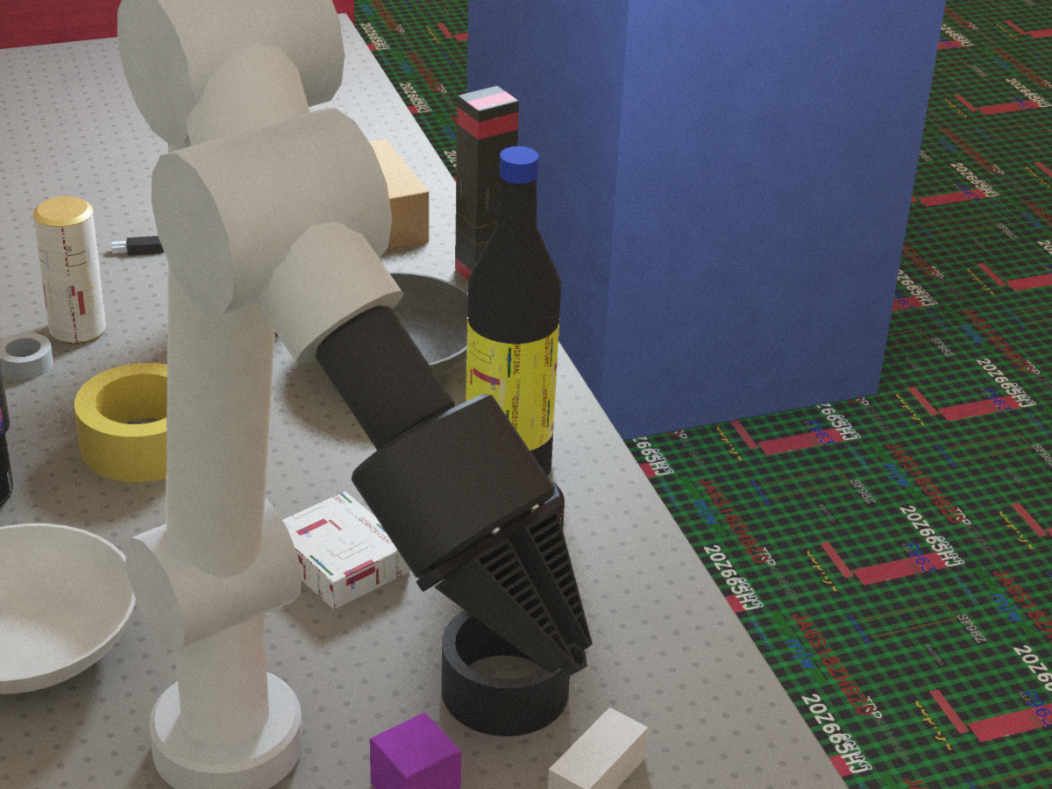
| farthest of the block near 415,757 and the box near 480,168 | the box |
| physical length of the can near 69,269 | 0.5 feet |
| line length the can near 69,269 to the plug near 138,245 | 0.6 feet |
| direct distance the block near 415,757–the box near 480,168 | 2.3 feet |
